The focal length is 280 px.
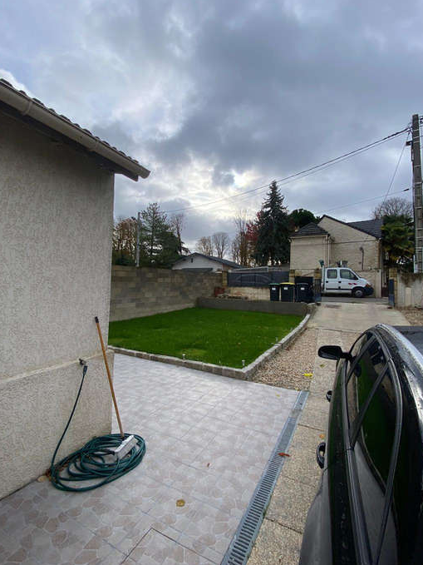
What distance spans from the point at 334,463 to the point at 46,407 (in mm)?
2289

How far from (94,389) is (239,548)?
1814mm

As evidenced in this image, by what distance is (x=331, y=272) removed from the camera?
62.6 feet

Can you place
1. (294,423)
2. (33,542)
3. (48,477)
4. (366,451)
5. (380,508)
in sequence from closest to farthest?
(380,508) → (366,451) → (33,542) → (48,477) → (294,423)

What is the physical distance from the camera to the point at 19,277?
2.17m

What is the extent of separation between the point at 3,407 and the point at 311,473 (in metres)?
2.70

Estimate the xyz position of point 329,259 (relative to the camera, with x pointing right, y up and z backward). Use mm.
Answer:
(9842, 1984, -24164)

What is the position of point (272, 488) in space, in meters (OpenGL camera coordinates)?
(0.51, -1.77, -2.50)

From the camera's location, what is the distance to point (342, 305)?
1458cm

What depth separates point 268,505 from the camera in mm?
2320

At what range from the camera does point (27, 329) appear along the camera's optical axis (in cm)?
226

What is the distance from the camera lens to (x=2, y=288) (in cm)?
207

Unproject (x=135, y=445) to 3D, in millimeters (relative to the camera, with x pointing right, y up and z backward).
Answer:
(-806, -1699, -2954)

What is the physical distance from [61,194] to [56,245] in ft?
1.55

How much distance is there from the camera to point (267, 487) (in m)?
2.52

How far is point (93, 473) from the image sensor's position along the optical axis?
2.52 meters

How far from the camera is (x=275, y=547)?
6.48ft

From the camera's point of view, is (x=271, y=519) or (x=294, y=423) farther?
(x=294, y=423)

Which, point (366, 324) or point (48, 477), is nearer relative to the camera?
point (48, 477)

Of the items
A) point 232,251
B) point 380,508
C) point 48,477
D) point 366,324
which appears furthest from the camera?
point 232,251

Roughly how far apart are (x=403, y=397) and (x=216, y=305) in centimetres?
1280

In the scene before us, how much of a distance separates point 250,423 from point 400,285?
13.2 m
